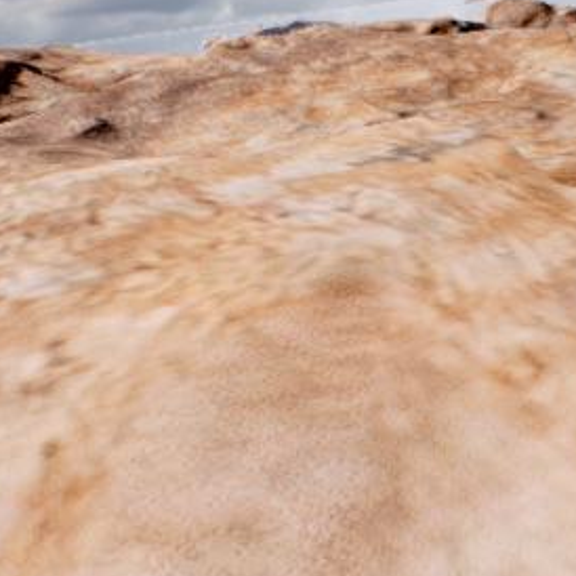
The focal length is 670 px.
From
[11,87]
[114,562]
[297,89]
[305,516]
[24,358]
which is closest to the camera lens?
[114,562]

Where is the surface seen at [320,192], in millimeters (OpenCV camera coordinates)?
(336, -975, 6598)

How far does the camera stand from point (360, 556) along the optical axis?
8.94ft

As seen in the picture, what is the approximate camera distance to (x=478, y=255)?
485 centimetres

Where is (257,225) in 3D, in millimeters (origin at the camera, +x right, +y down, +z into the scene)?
(-256, -576, 5953)

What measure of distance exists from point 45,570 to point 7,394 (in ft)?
4.48

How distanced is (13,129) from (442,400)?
46.2 ft

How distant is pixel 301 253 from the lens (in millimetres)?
5242

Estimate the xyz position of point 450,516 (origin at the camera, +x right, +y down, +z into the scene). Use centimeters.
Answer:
(67, 90, 281)

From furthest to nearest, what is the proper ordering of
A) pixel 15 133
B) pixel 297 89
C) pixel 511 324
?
pixel 297 89
pixel 15 133
pixel 511 324

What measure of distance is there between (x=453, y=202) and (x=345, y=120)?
9.94m

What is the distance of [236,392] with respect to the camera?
11.9 feet

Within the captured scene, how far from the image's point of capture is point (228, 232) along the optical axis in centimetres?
590

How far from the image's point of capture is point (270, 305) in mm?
4426

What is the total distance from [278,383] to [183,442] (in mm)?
623

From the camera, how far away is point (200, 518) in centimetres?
290

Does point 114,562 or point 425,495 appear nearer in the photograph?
point 114,562

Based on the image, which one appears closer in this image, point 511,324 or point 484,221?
point 511,324

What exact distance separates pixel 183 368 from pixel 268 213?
2697 mm

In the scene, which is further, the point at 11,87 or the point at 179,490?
the point at 11,87

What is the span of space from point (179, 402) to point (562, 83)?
17335 millimetres

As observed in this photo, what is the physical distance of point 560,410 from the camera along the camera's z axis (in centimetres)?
324

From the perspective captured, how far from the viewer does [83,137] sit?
15.0 metres
